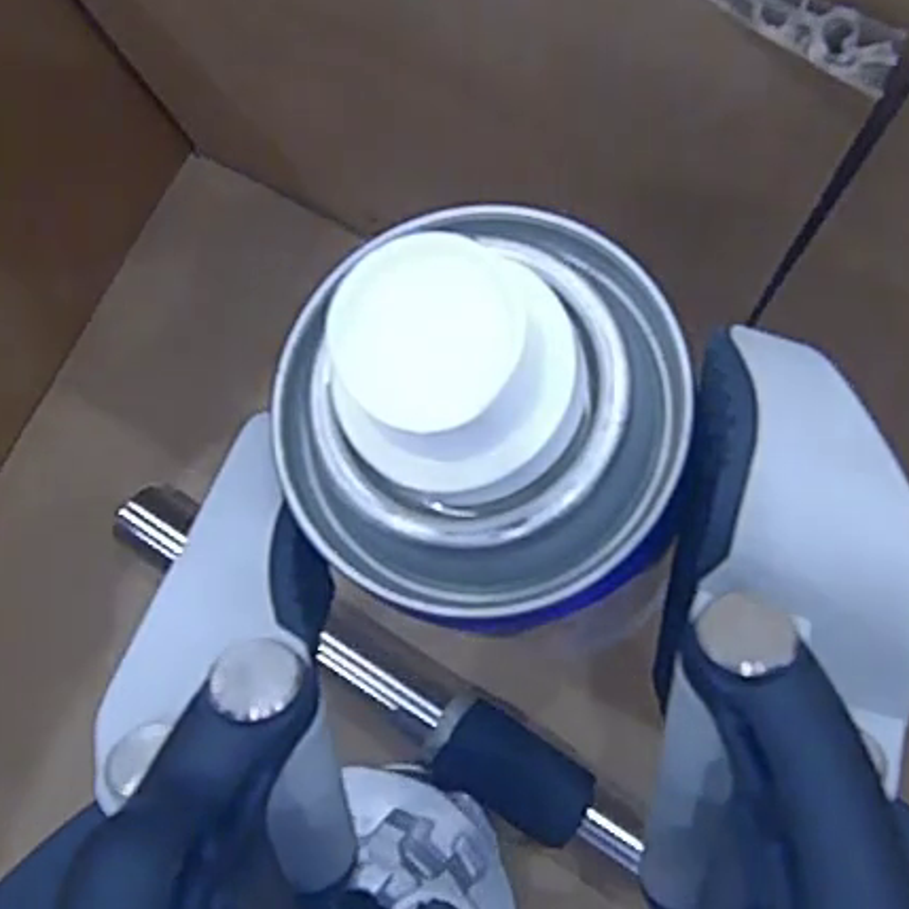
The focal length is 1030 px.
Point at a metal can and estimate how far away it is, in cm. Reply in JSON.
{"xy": [484, 397], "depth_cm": 8.9}
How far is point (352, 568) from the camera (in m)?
0.101
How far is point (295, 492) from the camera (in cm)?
10.4
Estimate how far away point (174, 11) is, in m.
0.175
